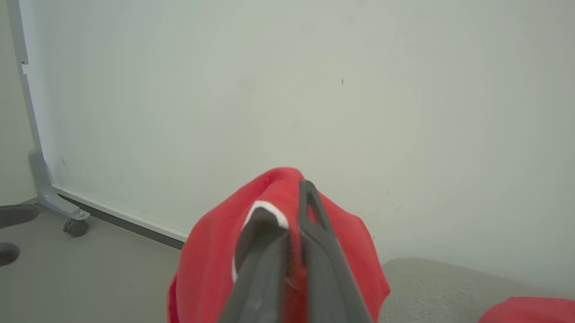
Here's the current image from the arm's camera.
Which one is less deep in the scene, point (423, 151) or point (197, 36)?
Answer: point (423, 151)
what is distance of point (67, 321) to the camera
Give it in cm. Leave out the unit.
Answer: 60.4
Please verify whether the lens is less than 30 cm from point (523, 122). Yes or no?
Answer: No
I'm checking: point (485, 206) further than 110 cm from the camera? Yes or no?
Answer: No
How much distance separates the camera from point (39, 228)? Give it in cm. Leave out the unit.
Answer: 87.5
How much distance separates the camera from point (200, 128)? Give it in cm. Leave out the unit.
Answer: 69.5
